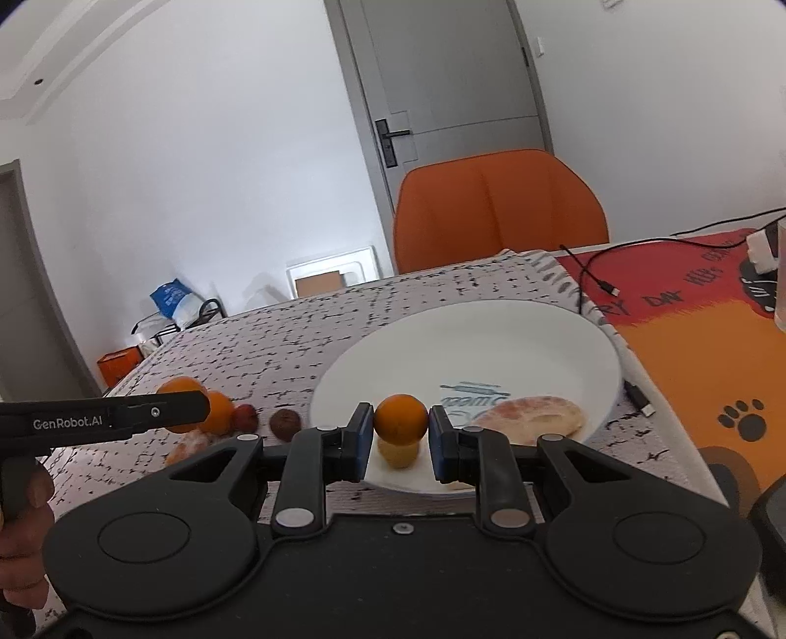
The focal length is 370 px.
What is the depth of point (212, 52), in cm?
132.4
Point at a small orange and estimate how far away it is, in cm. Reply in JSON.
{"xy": [399, 416], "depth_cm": 12.7}
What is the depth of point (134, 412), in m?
0.13
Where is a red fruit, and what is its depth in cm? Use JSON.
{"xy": [244, 416], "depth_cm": 28.1}
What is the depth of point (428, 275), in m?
0.54
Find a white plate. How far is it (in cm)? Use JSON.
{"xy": [470, 356], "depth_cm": 29.9}
